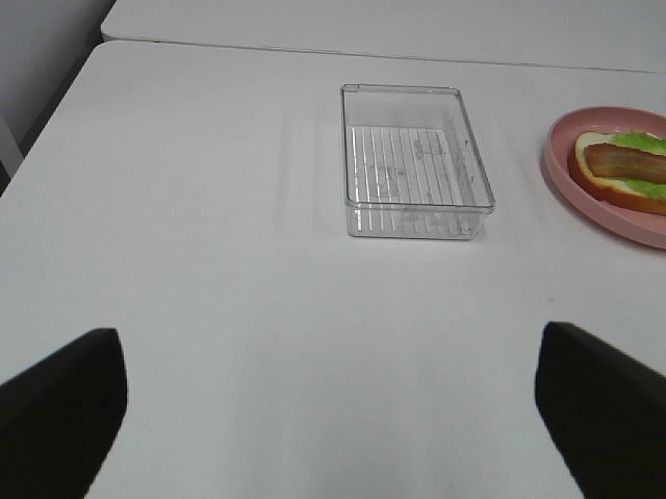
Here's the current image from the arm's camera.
Along the camera's viewing axis, the spot at pixel (480,241) is 0.486 m out.
Looking at the spot at pixel (531,288) and the spot at pixel (450,79), what sits nearer the lens is the spot at pixel (531,288).
A string stretched from the spot at pixel (69,457) to the spot at pixel (413,267) would measure 0.383 m.
Of the spot at pixel (69,457) and the spot at pixel (413,267), the shallower in depth is the spot at pixel (69,457).
In this image, the depth of the spot at pixel (292,352) is roughly 0.392 m.
The range from the camera to the spot at pixel (622,360) is 0.099 m.
